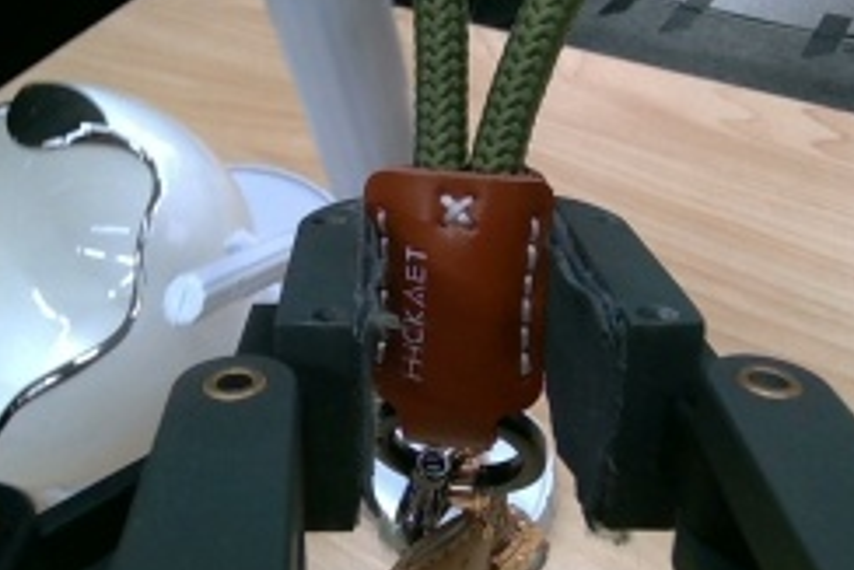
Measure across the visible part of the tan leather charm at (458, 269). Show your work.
Physical size ≈ 3.1 cm
Edge pixels: (458, 173), (458, 445)
Size in pixels = 445 - 173 = 272 px
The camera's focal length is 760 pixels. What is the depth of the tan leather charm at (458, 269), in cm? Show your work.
Depth = focal length · physical size / size in pixels = 760 · 3.1 / 272 = 8.7 cm
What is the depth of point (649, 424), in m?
0.073
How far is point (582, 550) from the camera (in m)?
0.227
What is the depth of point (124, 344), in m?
0.205
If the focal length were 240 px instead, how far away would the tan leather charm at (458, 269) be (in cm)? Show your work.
Depth = focal length · physical size / size in pixels = 240 · 3.1 / 272 = 2.7 cm
